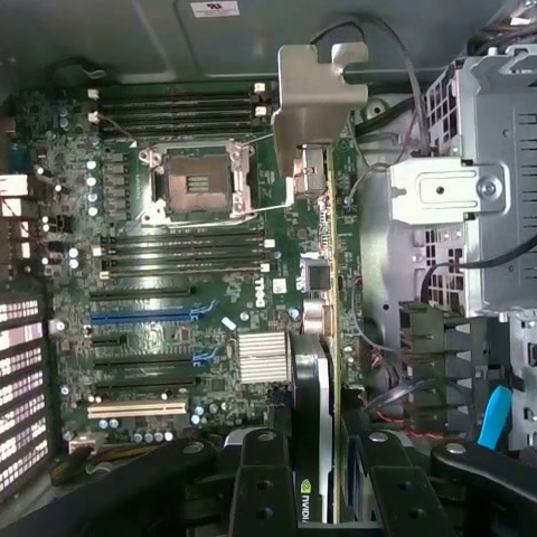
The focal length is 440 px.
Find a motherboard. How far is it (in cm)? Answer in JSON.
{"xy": [186, 256], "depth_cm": 39.3}
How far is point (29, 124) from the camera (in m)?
0.39
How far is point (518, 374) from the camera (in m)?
0.32
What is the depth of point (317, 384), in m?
0.14
